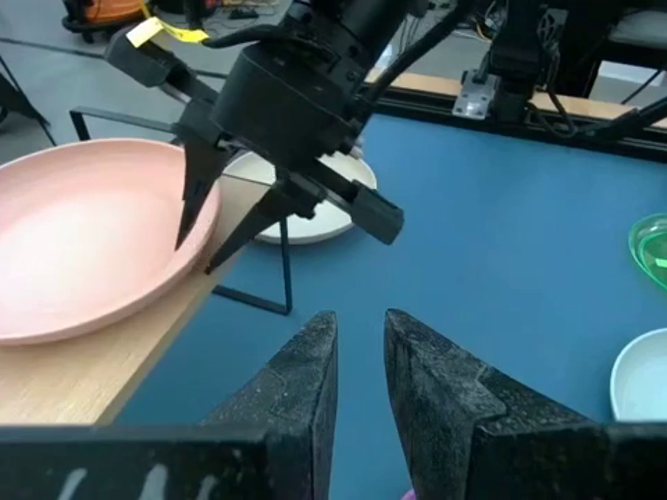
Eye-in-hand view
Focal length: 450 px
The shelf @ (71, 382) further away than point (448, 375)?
yes
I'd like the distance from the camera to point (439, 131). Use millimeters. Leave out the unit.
713
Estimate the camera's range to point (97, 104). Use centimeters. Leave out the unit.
281.0
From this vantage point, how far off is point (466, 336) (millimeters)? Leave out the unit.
428
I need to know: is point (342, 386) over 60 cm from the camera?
no
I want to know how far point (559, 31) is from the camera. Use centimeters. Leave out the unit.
62.5
